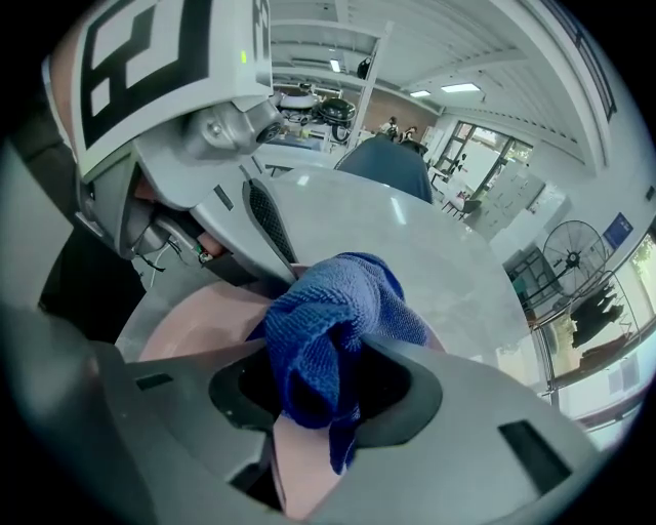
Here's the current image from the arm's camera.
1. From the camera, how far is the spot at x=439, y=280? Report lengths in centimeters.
20.8 centimeters
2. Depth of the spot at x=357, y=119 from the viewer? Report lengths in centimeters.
92.3 centimeters
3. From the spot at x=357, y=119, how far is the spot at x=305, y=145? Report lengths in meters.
1.053 meters
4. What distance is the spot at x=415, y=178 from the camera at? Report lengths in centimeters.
55.5 centimeters
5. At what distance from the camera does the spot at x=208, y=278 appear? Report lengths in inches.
5.4 inches
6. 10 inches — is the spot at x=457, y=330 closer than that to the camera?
Yes
